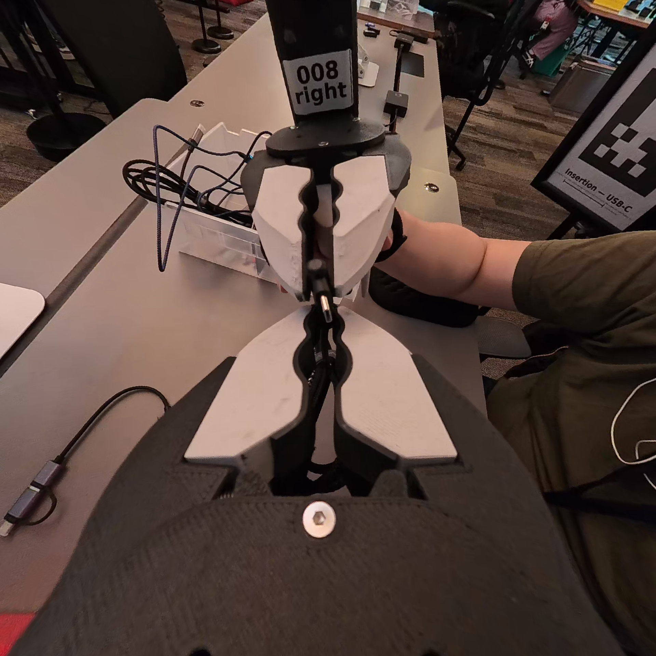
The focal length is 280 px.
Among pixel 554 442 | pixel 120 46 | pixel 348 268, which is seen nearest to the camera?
pixel 348 268

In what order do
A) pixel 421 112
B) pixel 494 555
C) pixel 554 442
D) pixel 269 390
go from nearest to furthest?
pixel 494 555
pixel 269 390
pixel 554 442
pixel 421 112

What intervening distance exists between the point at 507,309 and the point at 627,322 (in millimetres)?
114

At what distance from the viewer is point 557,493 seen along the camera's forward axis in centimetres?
32.4

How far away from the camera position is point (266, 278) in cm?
42.3

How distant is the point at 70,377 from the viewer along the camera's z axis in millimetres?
313

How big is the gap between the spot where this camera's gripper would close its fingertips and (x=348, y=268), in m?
0.044

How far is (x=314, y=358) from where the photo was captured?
4.33 inches

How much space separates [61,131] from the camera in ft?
4.905

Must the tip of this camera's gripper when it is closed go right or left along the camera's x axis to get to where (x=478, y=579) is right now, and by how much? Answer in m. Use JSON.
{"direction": "right", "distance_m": 0.024}

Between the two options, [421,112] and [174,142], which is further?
[421,112]

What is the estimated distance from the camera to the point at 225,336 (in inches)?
14.50

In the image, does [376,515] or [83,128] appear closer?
[376,515]

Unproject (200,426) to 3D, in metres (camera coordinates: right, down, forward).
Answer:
(-0.033, 0.025, 0.071)

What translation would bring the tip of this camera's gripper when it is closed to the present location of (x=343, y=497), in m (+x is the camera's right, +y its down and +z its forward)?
(0.003, 0.042, -0.091)

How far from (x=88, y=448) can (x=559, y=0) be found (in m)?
5.101

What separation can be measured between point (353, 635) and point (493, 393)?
1.856 feet

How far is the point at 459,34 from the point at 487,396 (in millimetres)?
1946

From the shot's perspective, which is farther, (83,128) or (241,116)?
(83,128)

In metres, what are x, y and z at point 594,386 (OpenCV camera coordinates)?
(0.311, 0.068, 0.321)

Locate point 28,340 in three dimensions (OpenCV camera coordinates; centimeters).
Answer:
(-35.7, 1.5, 32.8)

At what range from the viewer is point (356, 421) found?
0.072 meters

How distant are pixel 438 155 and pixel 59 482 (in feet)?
3.237

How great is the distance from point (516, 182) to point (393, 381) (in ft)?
8.970

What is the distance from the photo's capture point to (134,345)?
0.343m

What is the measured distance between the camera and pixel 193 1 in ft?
9.755

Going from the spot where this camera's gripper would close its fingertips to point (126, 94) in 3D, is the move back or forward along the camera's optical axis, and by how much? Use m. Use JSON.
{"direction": "forward", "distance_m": 0.571}
